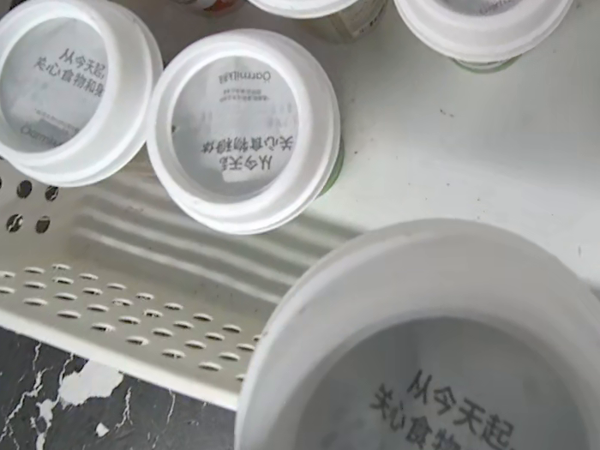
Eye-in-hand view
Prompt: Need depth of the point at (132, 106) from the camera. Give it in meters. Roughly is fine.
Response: 0.24 m

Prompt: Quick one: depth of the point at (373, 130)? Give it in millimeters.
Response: 282 mm

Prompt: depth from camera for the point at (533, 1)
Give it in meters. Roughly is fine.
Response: 0.18 m

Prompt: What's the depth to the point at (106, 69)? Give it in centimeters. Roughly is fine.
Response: 24 cm

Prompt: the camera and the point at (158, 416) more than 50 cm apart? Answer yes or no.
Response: no

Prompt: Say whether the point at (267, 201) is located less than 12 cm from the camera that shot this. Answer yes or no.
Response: no

